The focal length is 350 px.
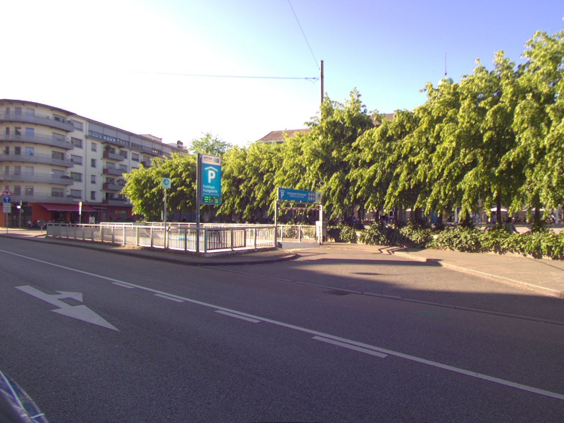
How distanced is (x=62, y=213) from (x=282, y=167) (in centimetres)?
4902

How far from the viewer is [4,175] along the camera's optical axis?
5241cm

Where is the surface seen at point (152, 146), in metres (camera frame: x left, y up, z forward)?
(28.54, 13.90, 78.04)

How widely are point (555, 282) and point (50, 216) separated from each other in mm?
63403

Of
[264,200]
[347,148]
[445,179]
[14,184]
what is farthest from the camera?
[14,184]

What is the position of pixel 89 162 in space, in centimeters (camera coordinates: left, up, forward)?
(3363, 829, 6213)

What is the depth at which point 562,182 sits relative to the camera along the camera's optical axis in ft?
36.1

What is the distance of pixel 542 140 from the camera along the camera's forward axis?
1045 centimetres

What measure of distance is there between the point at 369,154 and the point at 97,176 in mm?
59824

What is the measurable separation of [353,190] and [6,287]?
1441 cm

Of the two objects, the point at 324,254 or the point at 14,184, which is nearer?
the point at 324,254

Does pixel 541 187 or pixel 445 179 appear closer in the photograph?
pixel 541 187

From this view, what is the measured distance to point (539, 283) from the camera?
25.6ft

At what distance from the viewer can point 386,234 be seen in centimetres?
1738

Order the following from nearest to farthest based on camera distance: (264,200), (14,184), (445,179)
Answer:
(445,179)
(264,200)
(14,184)

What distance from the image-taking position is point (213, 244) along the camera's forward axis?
13770mm

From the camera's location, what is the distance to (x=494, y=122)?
488 inches

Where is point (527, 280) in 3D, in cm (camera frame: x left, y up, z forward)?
(-583, -159, 825)

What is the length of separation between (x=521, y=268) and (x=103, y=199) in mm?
67951

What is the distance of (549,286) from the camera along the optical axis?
298 inches

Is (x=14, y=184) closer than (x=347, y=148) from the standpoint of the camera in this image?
No

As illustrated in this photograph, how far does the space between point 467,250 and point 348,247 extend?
559 cm

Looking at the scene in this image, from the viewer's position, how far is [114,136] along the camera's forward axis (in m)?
67.2
